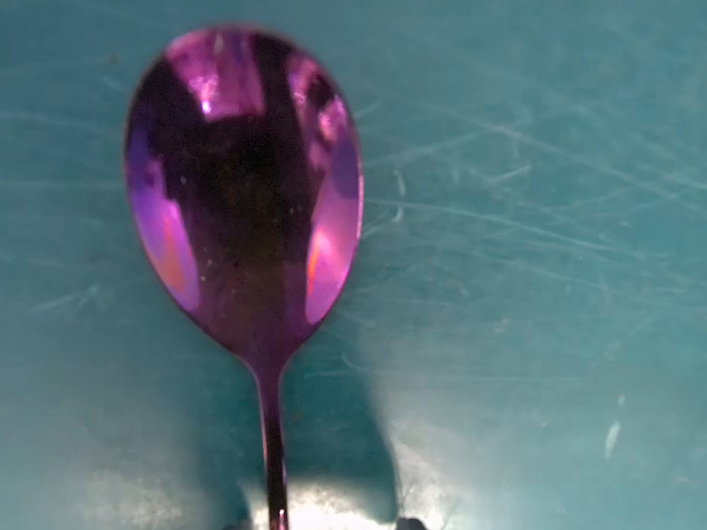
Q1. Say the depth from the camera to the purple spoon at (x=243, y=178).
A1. 6.9 cm

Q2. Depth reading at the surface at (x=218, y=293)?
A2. 7.2 cm

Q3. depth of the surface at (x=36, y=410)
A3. 7.9 cm

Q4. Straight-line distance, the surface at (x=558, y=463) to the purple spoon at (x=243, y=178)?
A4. 10.1 cm

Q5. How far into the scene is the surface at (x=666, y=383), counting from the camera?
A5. 10.4 cm

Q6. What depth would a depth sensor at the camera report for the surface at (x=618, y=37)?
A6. 8.5 cm

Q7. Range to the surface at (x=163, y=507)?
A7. 8.9 cm

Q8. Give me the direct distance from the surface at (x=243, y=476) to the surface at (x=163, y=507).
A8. 2.0 cm

